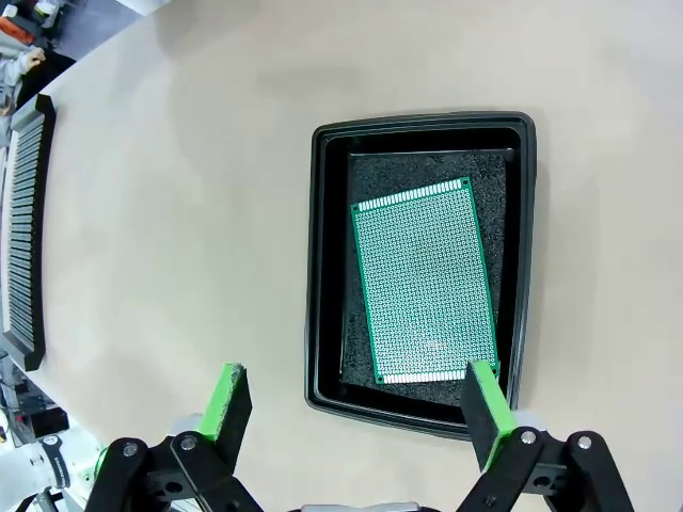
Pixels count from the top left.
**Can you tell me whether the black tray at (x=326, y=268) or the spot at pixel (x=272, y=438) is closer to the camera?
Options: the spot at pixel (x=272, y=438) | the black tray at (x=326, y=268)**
the black tray at (x=326, y=268)

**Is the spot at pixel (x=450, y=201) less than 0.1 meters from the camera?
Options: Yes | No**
No

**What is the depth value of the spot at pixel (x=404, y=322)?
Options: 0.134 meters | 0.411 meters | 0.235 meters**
0.235 meters

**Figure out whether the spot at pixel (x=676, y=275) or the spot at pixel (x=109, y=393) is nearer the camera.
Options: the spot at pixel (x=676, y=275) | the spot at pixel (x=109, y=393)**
the spot at pixel (x=676, y=275)

